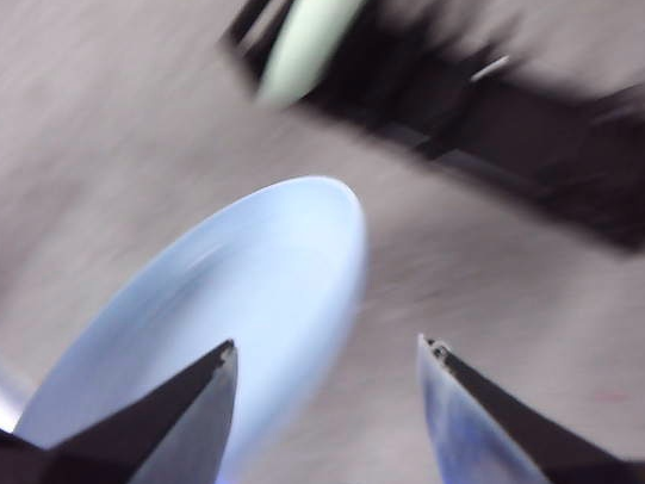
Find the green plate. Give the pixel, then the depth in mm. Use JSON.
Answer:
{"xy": [317, 26], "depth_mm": 380}

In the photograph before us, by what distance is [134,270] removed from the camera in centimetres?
52.5

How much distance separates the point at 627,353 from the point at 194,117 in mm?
455

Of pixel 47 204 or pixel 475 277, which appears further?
pixel 47 204

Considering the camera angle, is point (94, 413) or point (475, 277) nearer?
point (94, 413)

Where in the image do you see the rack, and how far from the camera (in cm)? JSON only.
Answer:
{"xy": [519, 122], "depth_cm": 48.0}

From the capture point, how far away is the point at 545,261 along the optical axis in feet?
1.458

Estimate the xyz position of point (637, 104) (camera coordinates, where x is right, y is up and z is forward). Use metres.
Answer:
(0.273, 0.120, 0.464)

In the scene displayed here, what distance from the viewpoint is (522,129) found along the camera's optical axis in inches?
18.81

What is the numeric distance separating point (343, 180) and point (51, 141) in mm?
330

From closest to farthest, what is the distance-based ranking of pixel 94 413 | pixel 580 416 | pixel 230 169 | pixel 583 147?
pixel 94 413, pixel 580 416, pixel 583 147, pixel 230 169

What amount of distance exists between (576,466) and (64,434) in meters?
0.332

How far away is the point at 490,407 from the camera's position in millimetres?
96

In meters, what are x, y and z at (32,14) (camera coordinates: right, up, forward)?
(-0.349, 0.274, 0.664)

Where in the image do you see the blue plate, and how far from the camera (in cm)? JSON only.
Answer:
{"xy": [246, 289], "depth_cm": 37.1}

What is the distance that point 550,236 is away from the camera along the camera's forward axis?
450 millimetres

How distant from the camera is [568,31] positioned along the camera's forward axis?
50.4 centimetres

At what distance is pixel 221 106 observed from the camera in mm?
564

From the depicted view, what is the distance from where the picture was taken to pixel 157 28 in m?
0.616

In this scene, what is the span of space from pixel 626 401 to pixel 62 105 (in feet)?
2.038
